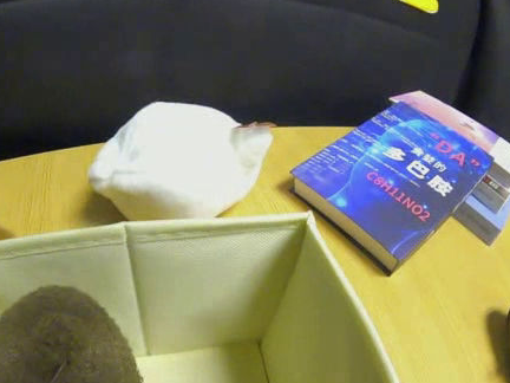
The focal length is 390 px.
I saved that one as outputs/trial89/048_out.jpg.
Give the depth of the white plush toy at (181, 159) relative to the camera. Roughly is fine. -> 34 centimeters.
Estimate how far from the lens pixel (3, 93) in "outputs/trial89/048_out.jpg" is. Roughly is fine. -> 46 centimeters.
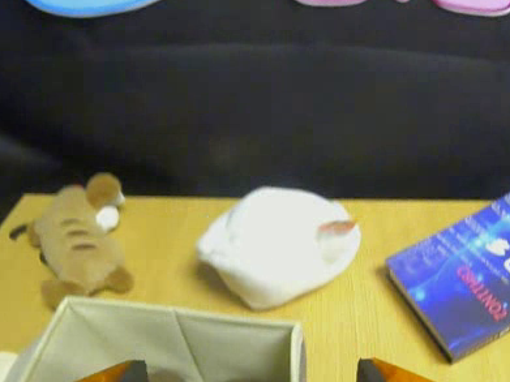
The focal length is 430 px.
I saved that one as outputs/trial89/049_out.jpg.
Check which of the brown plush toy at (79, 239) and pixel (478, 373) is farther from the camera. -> The brown plush toy at (79, 239).
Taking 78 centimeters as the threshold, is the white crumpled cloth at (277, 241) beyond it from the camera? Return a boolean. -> False
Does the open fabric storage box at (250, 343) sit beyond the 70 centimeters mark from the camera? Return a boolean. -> False
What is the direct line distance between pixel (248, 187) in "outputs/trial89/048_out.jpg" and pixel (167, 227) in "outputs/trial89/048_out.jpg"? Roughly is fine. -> 22 centimeters.
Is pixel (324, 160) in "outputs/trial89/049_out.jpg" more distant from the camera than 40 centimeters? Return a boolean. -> True
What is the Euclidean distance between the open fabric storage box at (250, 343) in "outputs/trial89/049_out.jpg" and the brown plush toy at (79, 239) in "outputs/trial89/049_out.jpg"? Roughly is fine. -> 34 centimeters.
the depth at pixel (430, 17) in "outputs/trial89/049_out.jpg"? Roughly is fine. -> 54 centimeters.
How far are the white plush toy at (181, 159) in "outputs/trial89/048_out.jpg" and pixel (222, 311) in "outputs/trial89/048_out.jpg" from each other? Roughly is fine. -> 16 centimeters.
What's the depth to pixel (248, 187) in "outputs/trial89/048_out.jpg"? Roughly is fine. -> 40 centimeters.
